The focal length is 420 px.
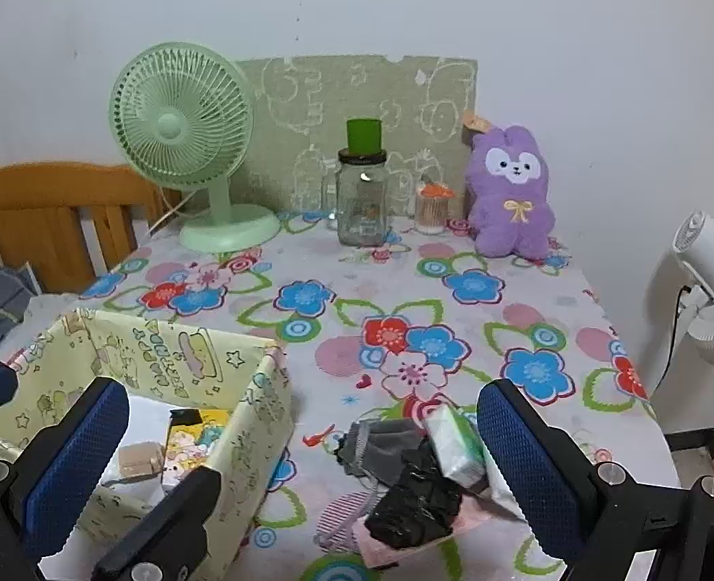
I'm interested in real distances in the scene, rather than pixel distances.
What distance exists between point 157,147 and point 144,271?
0.19 metres

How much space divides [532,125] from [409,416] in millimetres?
551

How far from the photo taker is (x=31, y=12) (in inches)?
22.85

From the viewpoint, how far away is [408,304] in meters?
0.51

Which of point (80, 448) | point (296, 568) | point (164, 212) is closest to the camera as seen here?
point (80, 448)

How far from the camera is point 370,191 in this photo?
1.953 ft

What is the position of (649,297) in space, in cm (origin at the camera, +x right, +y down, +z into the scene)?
(65.5, 2.7, 77.7)

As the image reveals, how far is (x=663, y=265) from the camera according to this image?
73.7cm

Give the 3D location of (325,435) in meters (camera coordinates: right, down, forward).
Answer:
(-0.024, 0.122, 0.338)

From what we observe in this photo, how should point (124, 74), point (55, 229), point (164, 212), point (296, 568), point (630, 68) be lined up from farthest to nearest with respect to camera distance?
1. point (55, 229)
2. point (164, 212)
3. point (630, 68)
4. point (124, 74)
5. point (296, 568)

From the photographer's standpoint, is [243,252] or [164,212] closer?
[243,252]

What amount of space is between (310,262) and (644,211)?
65.8 centimetres

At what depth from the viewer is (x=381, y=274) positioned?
57.5 cm

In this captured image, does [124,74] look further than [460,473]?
Yes

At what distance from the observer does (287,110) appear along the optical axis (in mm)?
689

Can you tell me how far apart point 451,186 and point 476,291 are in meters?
0.27

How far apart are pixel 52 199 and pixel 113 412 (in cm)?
98.1

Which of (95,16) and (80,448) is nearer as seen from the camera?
(80,448)

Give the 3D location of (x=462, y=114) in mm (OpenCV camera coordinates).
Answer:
(186, -292, 659)

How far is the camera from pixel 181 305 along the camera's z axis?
50.0 cm

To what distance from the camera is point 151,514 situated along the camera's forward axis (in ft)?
0.29

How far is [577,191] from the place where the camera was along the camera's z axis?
2.272ft

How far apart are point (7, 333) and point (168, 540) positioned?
3.146 feet
